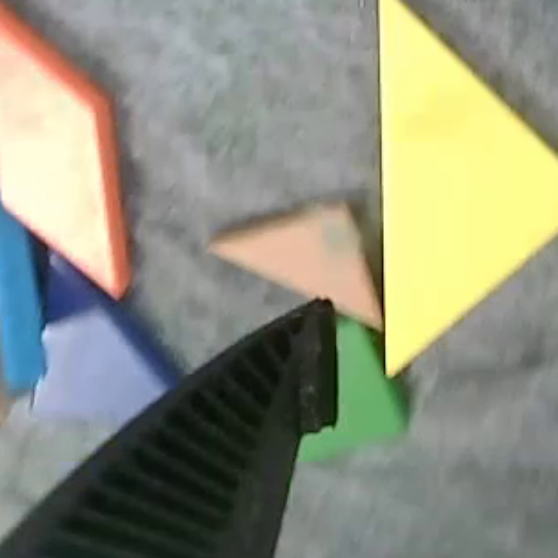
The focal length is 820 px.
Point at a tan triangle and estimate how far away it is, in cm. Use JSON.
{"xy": [309, 253], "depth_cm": 20.3}
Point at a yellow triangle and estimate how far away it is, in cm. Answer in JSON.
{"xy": [478, 191], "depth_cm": 19.5}
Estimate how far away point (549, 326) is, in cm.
21.4
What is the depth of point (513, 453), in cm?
22.8
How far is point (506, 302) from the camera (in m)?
0.21
